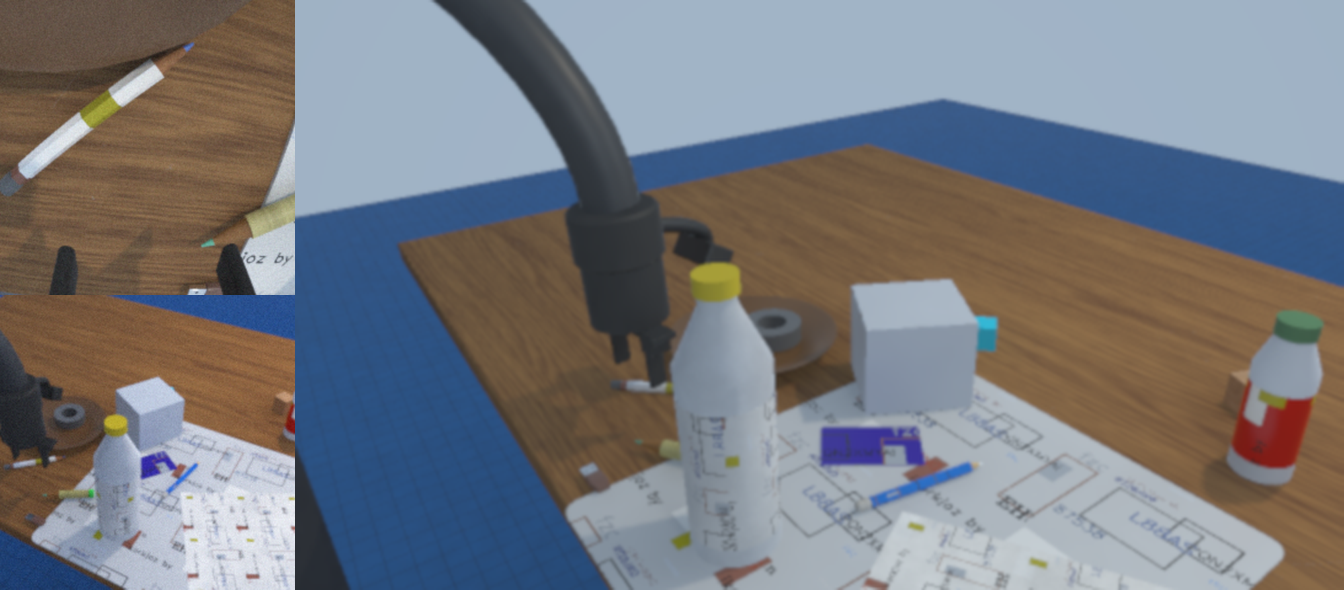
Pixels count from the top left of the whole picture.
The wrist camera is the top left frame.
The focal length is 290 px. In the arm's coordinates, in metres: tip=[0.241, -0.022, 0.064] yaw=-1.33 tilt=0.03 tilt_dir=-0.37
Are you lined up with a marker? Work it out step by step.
Marker: pixel (280, 212)
Spot straight below the gripper: (140, 189)
Gap right in the image ≈ 0.074 m
Gap up in the image ≈ -0.007 m
Image right, in the arm's axes = (cos(yaw), sin(yaw)) = (cos(-1.33), sin(-1.33)) = (0.238, -0.971)
Image up, in the arm's axes = (-sin(yaw), cos(yaw)) = (0.971, 0.238)
Move = gap right × image right + gap up × image up = 0.074 × (0.238, -0.971) + (-0.007) × (0.971, 0.238) = (0.011, -0.074) m
New position = tip + move = (0.241, -0.022) + (0.011, -0.074) = (0.252, -0.096) m
Distance to move = √(0.011² + (-0.074)²) = 0.075 m
Lined up (within 0.02 m)? 0.075 ≥ 0.02, so no
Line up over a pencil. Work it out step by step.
Pencil: pixel (91, 118)
Spot straight below the gripper: (140, 189)
Gap right in the image ≈ -0.021 m
Gap up in the image ≈ 0.039 m
Image right, in the arm's axes = (cos(yaw), sin(yaw)) = (cos(-1.33), sin(-1.33)) = (0.238, -0.971)
Image up, in the arm's axes = (-sin(yaw), cos(yaw)) = (0.971, 0.238)
Move = gap right × image right + gap up × image up = -0.021 × (0.238, -0.971) + 0.039 × (0.971, 0.238) = (0.033, 0.030) m
New position = tip + move = (0.241, -0.022) + (0.033, 0.030) = (0.274, 0.008) m
Distance to move = √(0.033² + 0.030²) = 0.045 m
Lined up to begin with (within 0.02 m)? 0.045 ≥ 0.02, so no
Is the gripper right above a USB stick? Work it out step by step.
USB stick: pixel (205, 292)
Spot straight below the gripper: (140, 189)
Gap right in the image ≈ 0.045 m
Gap up in the image ≈ -0.076 m
Image right, in the arm's axes = (cos(yaw), sin(yaw)) = (cos(-1.33), sin(-1.33)) = (0.238, -0.971)
Image up, in the arm's axes = (-sin(yaw), cos(yaw)) = (0.971, 0.238)
Move = gap right × image right + gap up × image up = 0.045 × (0.238, -0.971) + (-0.076) × (0.971, 0.238) = (-0.063, -0.062) m
New position = tip + move = (0.241, -0.022) + (-0.063, -0.062) = (0.178, -0.084) m
Distance to move = √((-0.063)² + (-0.062)²) = 0.088 m
Lined up (within 0.02 m)? 0.088 ≥ 0.02, so no
